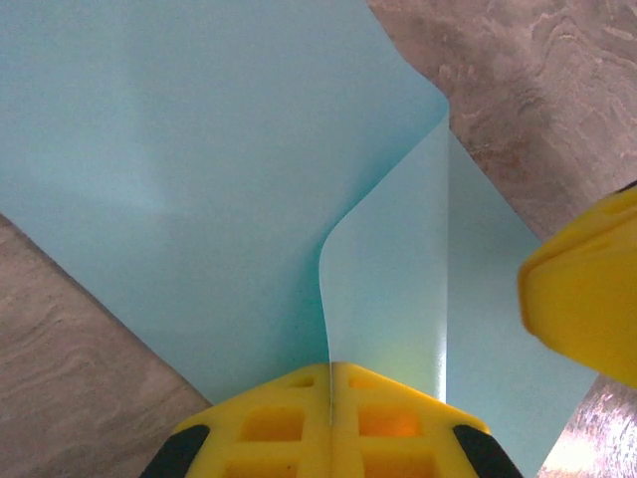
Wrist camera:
pixel (521, 361) z-depth (cm): 13.0
camera-to-pixel (347, 315) distance (cm): 9.7
measured depth of pixel (204, 114) (cm): 8.5
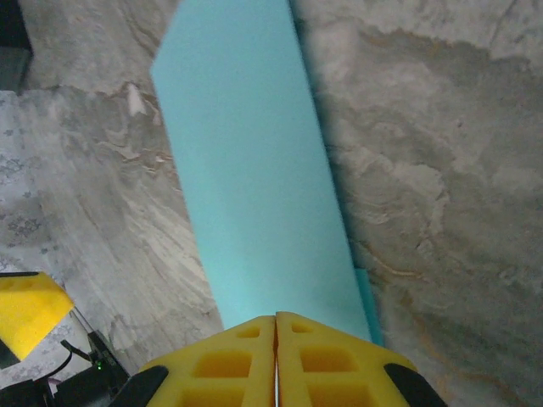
pixel (165, 193) z-depth (cm): 18.9
camera-to-pixel (159, 93) distance (cm): 16.3
measured depth of pixel (383, 257) (cm): 9.2
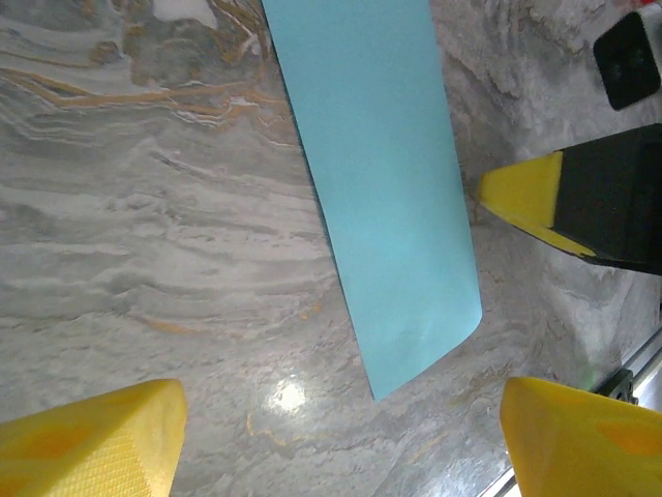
pixel (213, 309) z-depth (cm): 15.3
camera-to-pixel (159, 445) distance (cm): 8.2
measured depth of pixel (497, 99) (cm): 26.1
